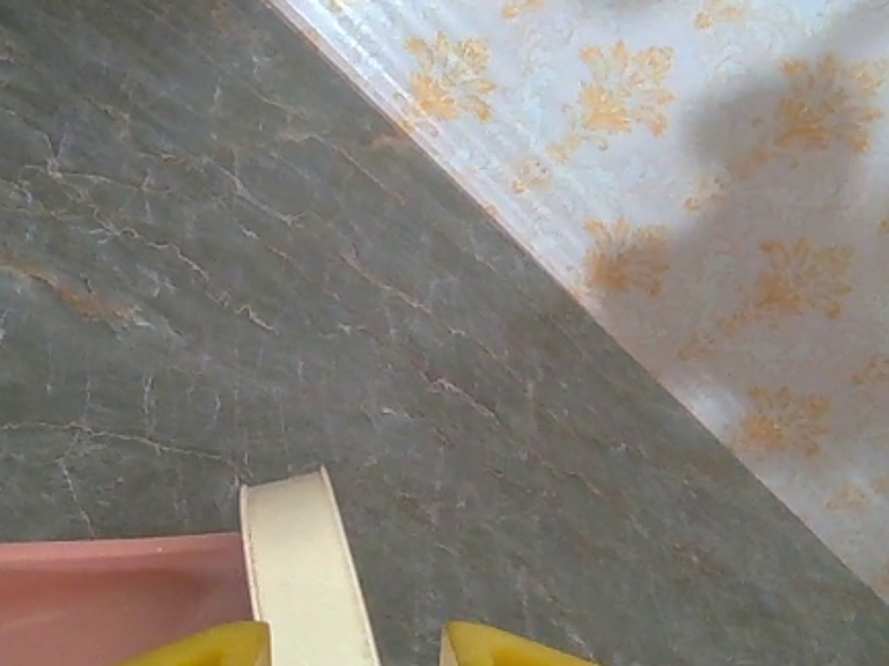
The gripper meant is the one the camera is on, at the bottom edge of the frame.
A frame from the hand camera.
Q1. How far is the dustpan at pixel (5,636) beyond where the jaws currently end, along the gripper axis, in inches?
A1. roughly 3 inches

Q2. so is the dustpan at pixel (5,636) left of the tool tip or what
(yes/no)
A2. yes

